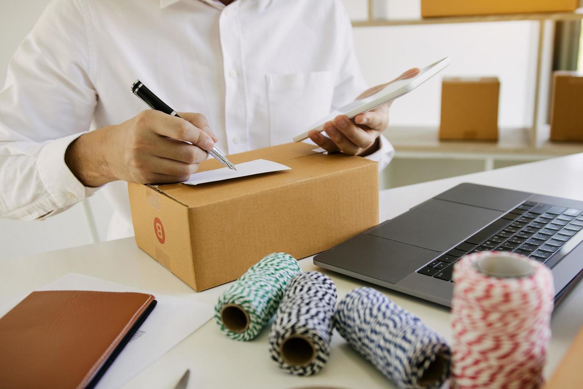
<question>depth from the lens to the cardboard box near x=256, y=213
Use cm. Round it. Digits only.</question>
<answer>75</answer>
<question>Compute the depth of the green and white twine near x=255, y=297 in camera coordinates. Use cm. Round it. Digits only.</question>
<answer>66</answer>
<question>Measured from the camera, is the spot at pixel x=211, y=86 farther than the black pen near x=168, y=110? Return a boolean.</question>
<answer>True</answer>
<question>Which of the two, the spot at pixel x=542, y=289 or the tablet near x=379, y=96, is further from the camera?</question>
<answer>tablet near x=379, y=96</answer>
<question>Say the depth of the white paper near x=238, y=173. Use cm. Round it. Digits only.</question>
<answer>80</answer>
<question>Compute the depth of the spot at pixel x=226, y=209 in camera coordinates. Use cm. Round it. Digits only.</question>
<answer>73</answer>
